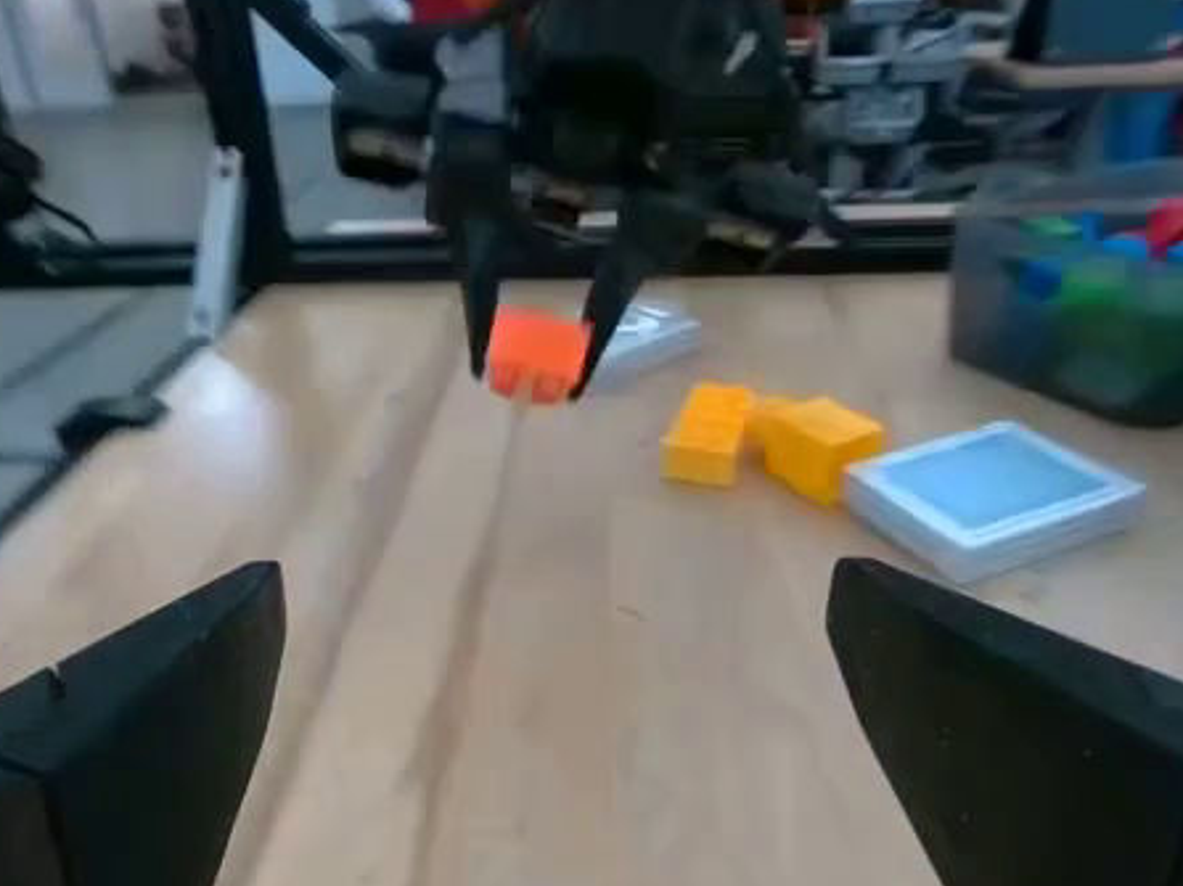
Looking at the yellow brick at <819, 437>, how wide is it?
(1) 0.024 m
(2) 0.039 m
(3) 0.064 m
2

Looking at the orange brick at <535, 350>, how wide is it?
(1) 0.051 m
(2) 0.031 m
2

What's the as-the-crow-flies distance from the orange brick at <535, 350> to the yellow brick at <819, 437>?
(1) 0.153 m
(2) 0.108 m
1

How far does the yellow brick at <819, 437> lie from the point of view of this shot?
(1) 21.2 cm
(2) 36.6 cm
2

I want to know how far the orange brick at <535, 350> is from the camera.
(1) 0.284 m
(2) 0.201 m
1

